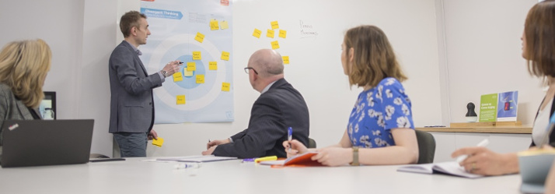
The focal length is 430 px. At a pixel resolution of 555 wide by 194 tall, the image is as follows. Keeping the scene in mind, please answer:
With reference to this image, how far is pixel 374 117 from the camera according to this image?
1614mm

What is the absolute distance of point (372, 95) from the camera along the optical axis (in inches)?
63.9

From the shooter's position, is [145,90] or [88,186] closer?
[88,186]

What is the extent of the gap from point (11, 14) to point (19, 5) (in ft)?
0.28

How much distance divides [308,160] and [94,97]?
2347 mm

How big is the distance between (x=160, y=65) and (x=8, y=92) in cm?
153

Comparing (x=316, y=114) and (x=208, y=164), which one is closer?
(x=208, y=164)

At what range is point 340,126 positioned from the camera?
3.95 m

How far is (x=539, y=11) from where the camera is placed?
1361 mm

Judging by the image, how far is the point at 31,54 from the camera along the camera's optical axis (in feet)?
6.81

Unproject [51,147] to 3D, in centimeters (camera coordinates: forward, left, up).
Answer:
(168, 88, -20)

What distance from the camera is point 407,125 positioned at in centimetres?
147

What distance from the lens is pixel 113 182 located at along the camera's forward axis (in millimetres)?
1097

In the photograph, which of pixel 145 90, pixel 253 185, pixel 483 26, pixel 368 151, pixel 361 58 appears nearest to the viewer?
pixel 253 185

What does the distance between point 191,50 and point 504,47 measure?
253cm

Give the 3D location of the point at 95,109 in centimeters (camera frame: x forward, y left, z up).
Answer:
(325, 138, -9)

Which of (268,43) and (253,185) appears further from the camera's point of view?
(268,43)

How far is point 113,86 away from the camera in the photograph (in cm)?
313

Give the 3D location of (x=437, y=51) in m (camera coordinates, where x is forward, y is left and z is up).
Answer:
(4.27, -1.59, 0.46)

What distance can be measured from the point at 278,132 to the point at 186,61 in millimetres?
1739

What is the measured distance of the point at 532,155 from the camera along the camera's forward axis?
71 cm

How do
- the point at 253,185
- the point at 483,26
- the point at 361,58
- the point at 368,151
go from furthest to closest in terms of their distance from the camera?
the point at 483,26, the point at 361,58, the point at 368,151, the point at 253,185

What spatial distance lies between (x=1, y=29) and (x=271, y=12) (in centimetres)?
214
